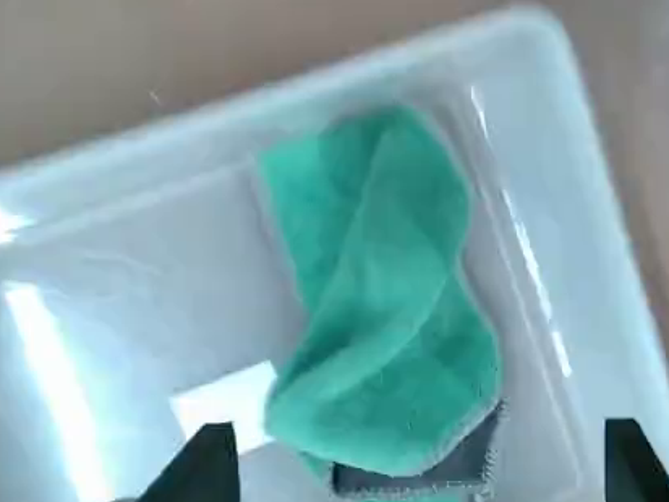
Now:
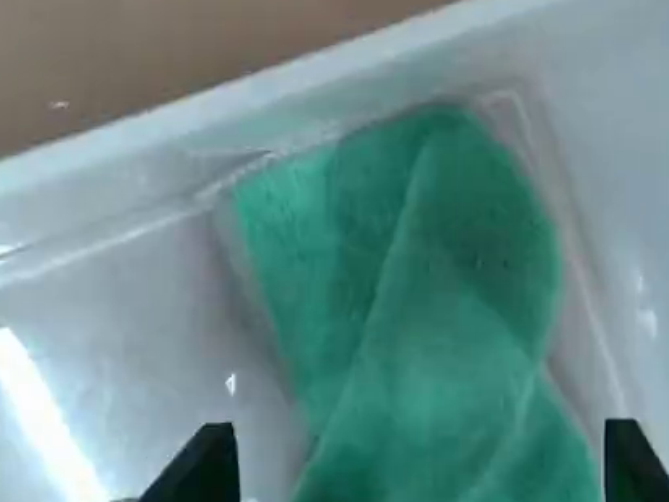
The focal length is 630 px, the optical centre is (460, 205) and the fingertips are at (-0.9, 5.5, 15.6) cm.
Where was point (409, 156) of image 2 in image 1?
[374, 138]
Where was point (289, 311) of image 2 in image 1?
[296, 237]
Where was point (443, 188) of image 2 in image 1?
[398, 160]
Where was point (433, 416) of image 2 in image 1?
[383, 298]
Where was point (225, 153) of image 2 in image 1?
[260, 133]
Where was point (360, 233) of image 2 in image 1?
[342, 187]
